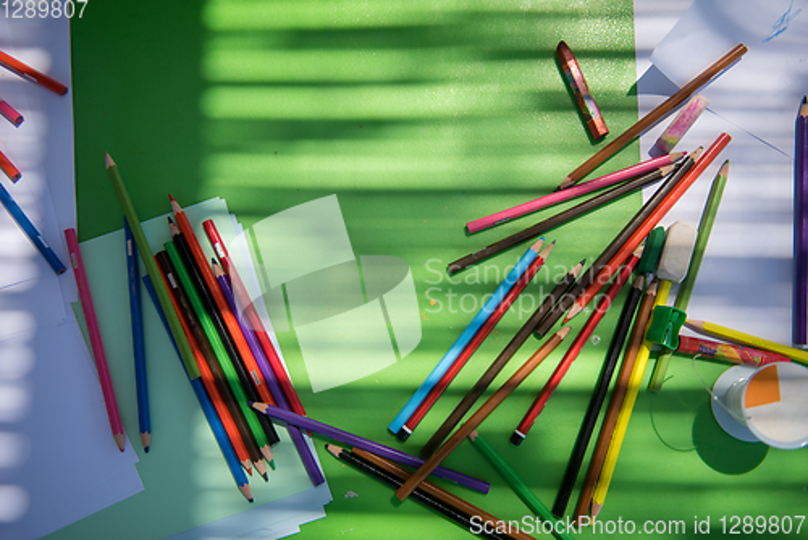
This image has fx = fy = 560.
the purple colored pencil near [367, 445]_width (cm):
0.6
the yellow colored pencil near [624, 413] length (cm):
16.9
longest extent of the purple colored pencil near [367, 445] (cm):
17.1
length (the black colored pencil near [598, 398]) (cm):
17.4
